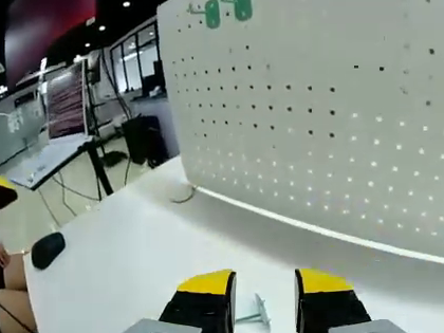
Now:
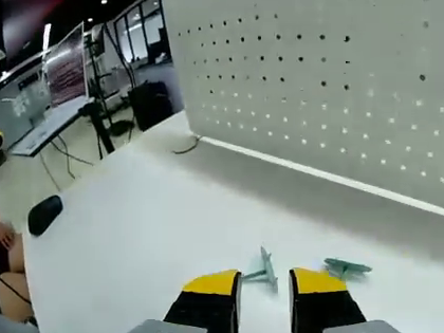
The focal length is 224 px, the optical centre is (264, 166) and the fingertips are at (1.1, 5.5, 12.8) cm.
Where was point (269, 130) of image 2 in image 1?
[259, 174]
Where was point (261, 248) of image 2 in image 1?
[256, 295]
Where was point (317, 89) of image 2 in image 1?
[304, 137]
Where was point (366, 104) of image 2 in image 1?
[350, 149]
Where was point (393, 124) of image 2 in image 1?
[376, 166]
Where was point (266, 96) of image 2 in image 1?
[258, 147]
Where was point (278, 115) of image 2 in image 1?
[268, 160]
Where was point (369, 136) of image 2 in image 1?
[353, 179]
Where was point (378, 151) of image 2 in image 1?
[361, 192]
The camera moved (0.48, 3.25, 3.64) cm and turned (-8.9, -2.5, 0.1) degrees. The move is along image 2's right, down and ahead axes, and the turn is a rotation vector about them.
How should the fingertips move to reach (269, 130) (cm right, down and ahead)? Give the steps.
Match in image 1: (259, 174)
Lens distortion: small
With the camera's turn undone = (259, 174) rotated by (8.9, 2.5, -0.1) degrees = (269, 139)
Parallax in y = 139 - 130 = 9 px, too small to triangulate
Depth by eye: about 30.5 cm
Right of the camera = (x - centre x) * depth / focal length = (269 - 264) * 30.5 / 224 = 0.7 cm
Down from the camera = (y - centre y) * depth / focal length = (130 - 166) * 30.5 / 224 = -4.9 cm
Offset = (right, down, depth) - fingertips = (0.7, -4.9, 30.5) - (1.1, 5.5, 12.8) = (-0.4, -10.4, 17.7) cm
Between the fingers? no
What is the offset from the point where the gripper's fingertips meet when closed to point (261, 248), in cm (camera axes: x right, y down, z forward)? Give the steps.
Match in image 1: (256, 295)
Lens distortion: too large to triangulate
Depth by eye: about 20.6 cm
Right of the camera: about -0.3 cm
Down from the camera: about 8.0 cm
Offset = (right, down, depth) - fingertips = (-0.3, 8.0, 20.6) - (1.1, 5.5, 12.8) = (-1.4, 2.5, 7.8) cm
Between the fingers? no
